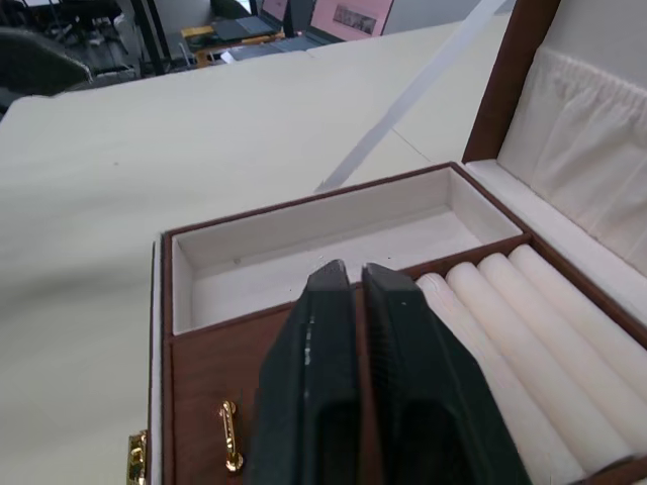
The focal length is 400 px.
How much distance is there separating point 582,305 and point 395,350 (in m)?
0.110

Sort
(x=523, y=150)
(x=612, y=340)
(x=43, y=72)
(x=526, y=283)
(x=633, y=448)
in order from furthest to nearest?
(x=523, y=150) → (x=43, y=72) → (x=526, y=283) → (x=612, y=340) → (x=633, y=448)

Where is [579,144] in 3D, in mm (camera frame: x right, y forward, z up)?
(116, 175, 43)

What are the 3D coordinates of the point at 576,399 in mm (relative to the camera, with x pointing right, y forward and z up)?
(76, 116, -47)

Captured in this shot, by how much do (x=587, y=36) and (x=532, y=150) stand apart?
53 millimetres

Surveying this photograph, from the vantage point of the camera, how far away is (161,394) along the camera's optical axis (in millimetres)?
127

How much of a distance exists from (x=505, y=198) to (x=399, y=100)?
7.2 cm

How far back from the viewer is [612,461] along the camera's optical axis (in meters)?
0.102

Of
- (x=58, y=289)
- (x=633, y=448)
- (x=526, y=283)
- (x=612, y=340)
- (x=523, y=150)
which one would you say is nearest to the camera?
(x=633, y=448)

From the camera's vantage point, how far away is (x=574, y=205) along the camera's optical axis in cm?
18.0

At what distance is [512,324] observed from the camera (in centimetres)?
13.8

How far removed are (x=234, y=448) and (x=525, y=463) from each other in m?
0.079

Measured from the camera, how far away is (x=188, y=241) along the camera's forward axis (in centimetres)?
19.8

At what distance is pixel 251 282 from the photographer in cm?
21.0

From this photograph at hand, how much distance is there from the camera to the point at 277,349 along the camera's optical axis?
0.070 meters

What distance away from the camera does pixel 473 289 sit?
5.97 inches

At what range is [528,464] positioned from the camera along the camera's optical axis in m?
0.103

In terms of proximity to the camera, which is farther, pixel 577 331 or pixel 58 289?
pixel 58 289

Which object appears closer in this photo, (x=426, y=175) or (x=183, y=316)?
(x=183, y=316)

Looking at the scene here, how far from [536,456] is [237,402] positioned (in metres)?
0.086

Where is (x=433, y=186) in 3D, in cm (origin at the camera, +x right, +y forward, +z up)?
(6.2, 22.0, 3.0)

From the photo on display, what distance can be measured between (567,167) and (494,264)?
2.59 inches

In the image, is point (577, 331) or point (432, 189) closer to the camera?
point (577, 331)
